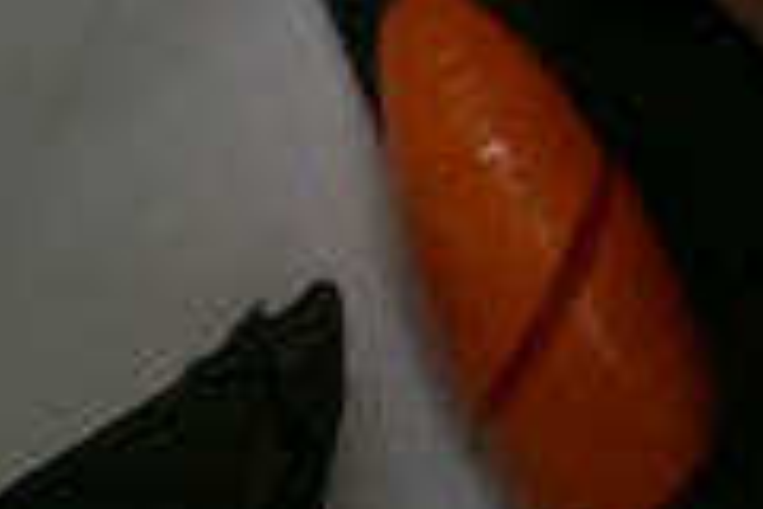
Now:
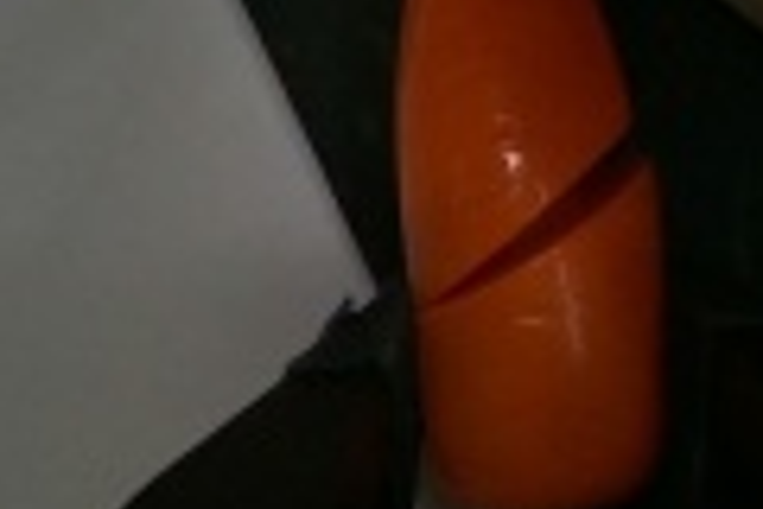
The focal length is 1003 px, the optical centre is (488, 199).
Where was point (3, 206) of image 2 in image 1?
[103, 196]
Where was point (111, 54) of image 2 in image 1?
[212, 62]
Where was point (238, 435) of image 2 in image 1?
on the gripper
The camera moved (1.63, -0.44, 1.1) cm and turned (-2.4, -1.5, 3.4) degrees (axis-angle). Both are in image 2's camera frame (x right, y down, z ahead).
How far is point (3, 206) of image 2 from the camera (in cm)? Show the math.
In image 1: (103, 196)
Lens distortion: small
Without the rotation = (103, 196) rotated by (2.4, 1.5, -3.4) degrees = (132, 176)
Disparity in x = 132 − 3 = 129 px
Pixels from centre = 132 − 488 = -356 px
Depth = (focal length × move right − pixels from centre × move ahead) ÷ disparity = (1003 × 1.63 − (-356) × 1.1) ÷ 129 = (1634.89 − (-391.6)) ÷ 129 = 2026.49 ÷ 129 = 15.7 cm
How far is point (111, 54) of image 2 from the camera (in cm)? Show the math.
In image 1: (212, 62)
Lens distortion: small, but non-square pixels can throw off triangulation
Depth ≈ 15.8 cm
